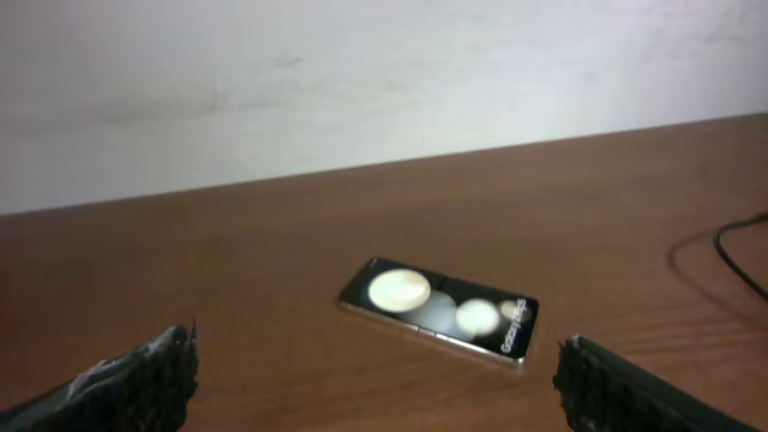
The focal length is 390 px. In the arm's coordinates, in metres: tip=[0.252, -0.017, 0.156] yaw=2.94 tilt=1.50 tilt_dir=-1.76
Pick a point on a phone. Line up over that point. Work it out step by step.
Phone: at (435, 311)
Going straight down, the gripper lands: below the image
Error right in the image ≈ 0.024 m
Error up in the image ≈ 0.181 m
Image right, in the arm's axes = (cos(yaw), sin(yaw)) = (cos(2.94), sin(2.94)) = (-0.980, 0.200)
Image up, in the arm's axes = (-sin(yaw), cos(yaw)) = (-0.200, -0.980)
Move = error right * image right + error up * image up = 0.024 * (-0.980, 0.200) + 0.181 * (-0.200, -0.980) = (-0.060, -0.173) m
New position = tip + move = (0.252, -0.017) + (-0.060, -0.173) = (0.192, -0.190) m
Distance to move = sqrt((-0.060)^2 + (-0.173)^2) = 0.183 m
Lined up already (within 0.02 m)? 0.183 >= 0.02, so no
